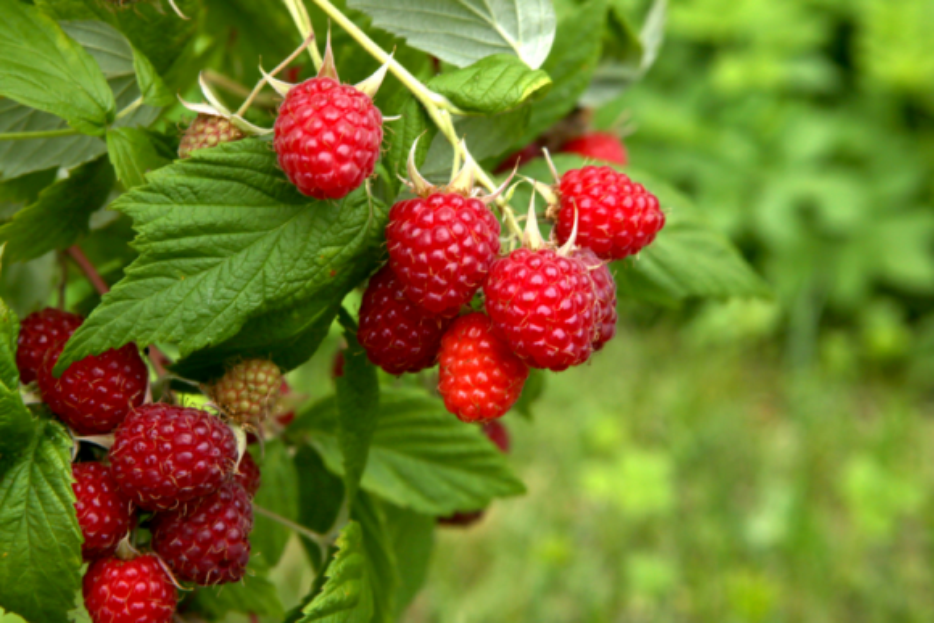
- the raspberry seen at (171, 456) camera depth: 0.226 meters.
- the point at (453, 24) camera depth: 0.262 meters.
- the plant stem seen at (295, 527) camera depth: 0.296 meters.
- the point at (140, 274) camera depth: 0.225 meters.
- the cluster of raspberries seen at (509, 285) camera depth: 0.227 meters.
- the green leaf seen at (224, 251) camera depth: 0.231 meters.
